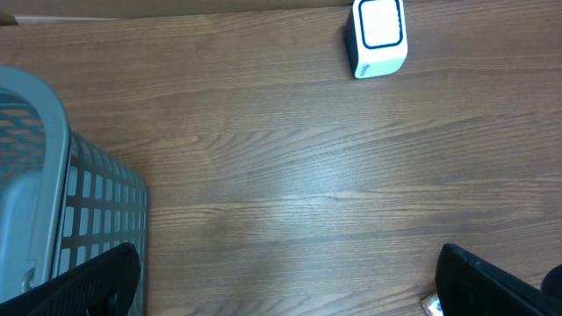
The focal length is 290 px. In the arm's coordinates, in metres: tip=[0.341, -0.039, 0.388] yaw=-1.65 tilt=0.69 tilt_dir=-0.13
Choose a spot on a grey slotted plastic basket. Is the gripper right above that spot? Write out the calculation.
Grey slotted plastic basket: at (75, 196)
Going straight down, the gripper lands at: (269, 233)
Offset right in the picture ≈ -0.181 m
Offset up in the picture ≈ 0.036 m
Picture right, in the arm's axes = (cos(yaw), sin(yaw)) = (cos(-1.65), sin(-1.65)) = (-0.079, -0.997)
Picture up, in the arm's axes = (-sin(yaw), cos(yaw)) = (0.997, -0.079)
Move = offset right × picture right + offset up × picture up = -0.181 × (-0.079, -0.997) + 0.036 × (0.997, -0.079) = (0.050, 0.178) m
New position = tip + move = (0.341, -0.039) + (0.050, 0.178) = (0.391, 0.139) m
Distance to move = √(0.050² + 0.178²) = 0.185 m
Lined up (within 0.02 m)? 0.185 ≥ 0.02, so no
